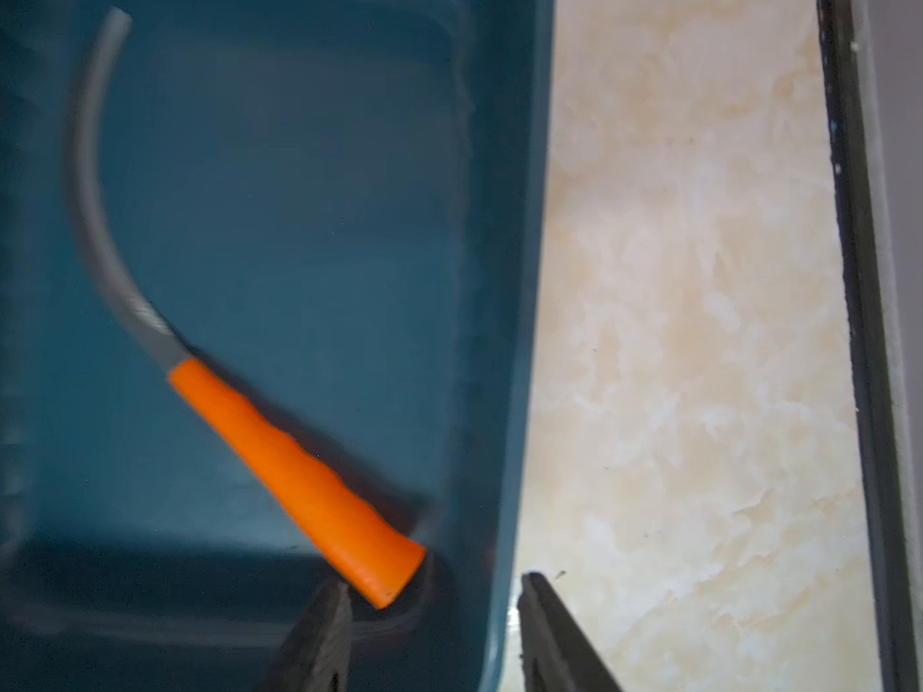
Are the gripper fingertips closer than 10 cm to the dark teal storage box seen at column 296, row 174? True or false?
False
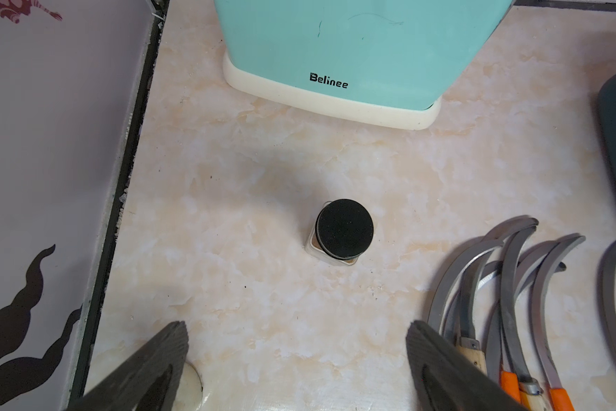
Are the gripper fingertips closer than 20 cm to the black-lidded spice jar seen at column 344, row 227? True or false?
True
